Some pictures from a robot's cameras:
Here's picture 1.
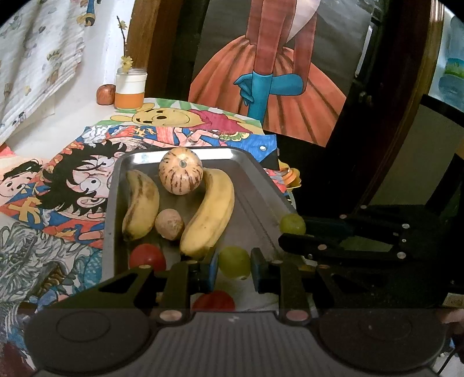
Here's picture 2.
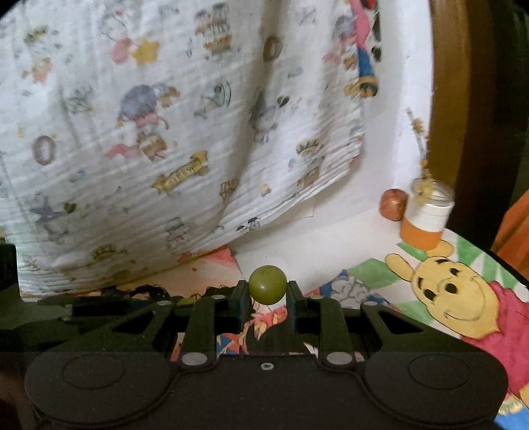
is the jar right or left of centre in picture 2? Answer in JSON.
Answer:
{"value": "right"}
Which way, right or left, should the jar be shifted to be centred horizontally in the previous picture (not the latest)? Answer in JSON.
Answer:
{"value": "right"}
